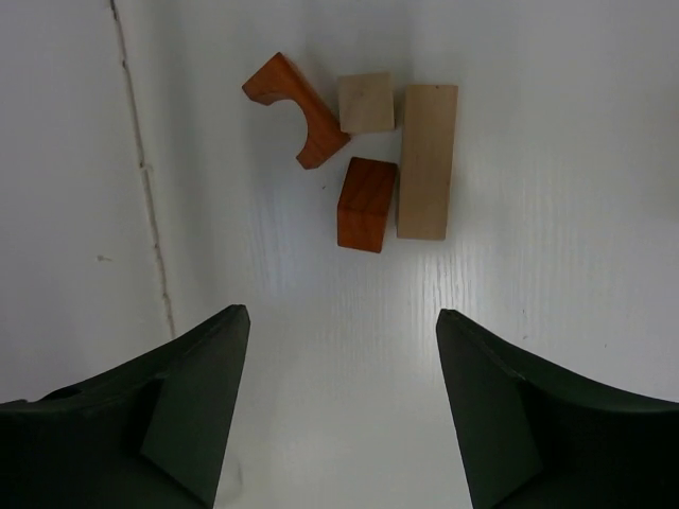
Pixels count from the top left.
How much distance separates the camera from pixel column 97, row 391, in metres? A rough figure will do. I'd estimate 0.08 metres.
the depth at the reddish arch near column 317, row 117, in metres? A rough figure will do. Looks like 0.23 metres.
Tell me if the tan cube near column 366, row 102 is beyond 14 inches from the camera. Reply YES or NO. NO
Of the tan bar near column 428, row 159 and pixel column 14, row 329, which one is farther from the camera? Pixel column 14, row 329, I'd say.
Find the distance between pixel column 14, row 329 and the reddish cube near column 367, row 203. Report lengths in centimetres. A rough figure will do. The distance is about 30 centimetres.
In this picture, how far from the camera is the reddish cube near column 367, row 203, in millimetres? Maybe 244 millimetres.
